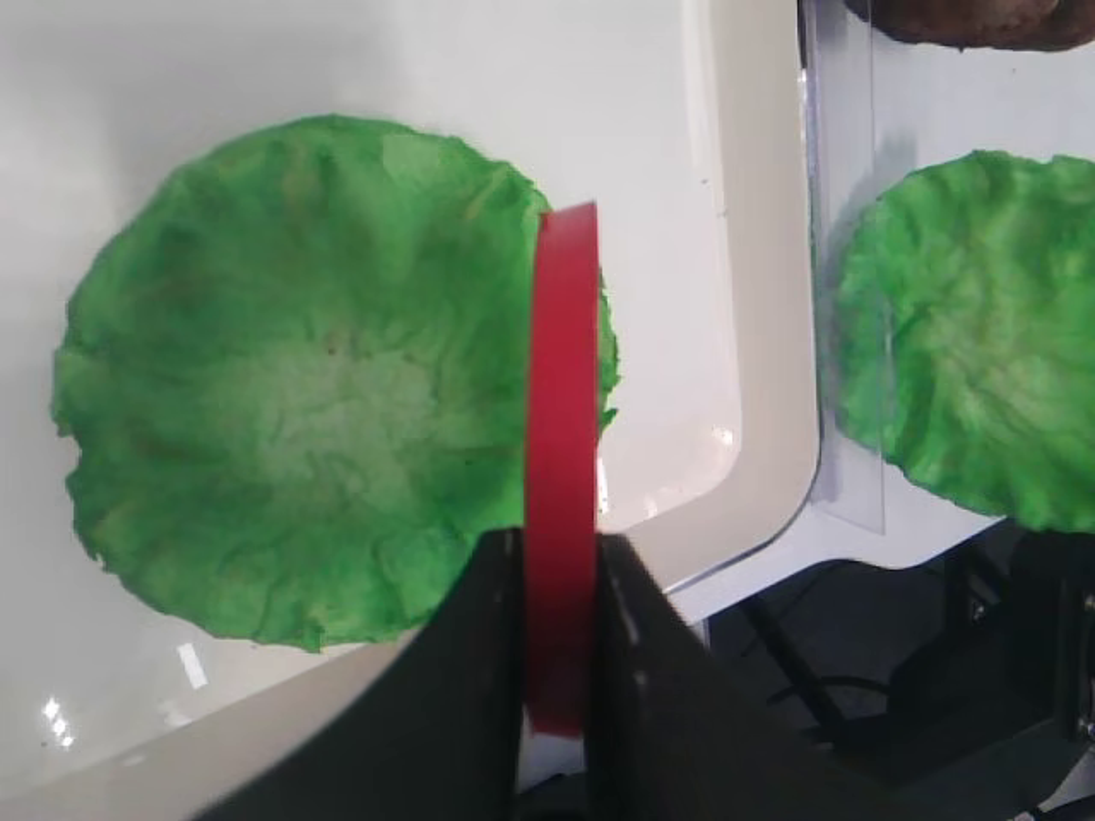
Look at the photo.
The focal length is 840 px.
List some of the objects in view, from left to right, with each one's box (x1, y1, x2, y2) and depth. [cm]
- white tray: [0, 0, 818, 821]; 23.1 cm
- green lettuce leaf: [53, 116, 548, 650]; 17.6 cm
- green lettuce leaf: [838, 152, 1095, 532]; 25.3 cm

